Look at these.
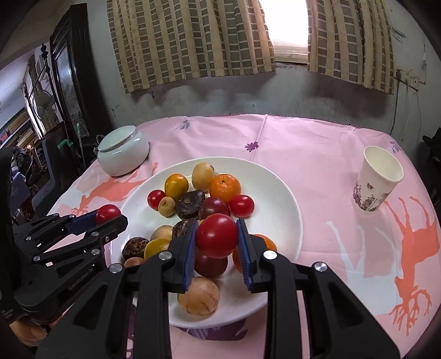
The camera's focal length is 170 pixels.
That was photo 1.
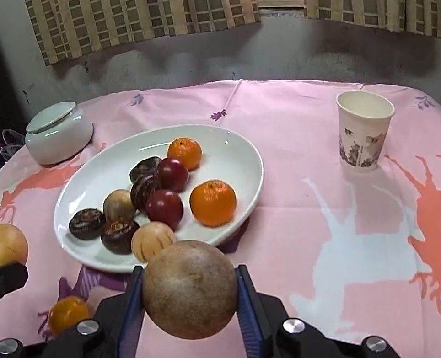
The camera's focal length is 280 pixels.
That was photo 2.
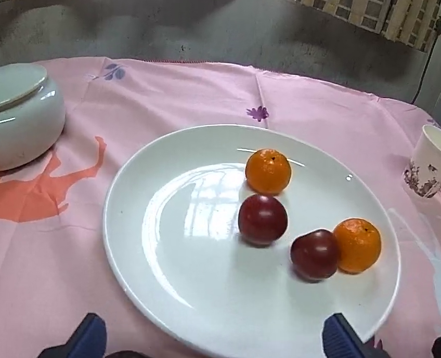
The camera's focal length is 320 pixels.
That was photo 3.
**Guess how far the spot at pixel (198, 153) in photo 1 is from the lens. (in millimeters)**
347 mm

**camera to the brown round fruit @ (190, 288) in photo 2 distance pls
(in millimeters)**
96 mm

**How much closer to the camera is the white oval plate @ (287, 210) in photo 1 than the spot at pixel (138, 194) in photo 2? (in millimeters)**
91 mm

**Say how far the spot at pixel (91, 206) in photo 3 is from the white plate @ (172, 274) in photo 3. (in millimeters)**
101 mm

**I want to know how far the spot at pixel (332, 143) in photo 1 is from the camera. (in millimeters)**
301 mm

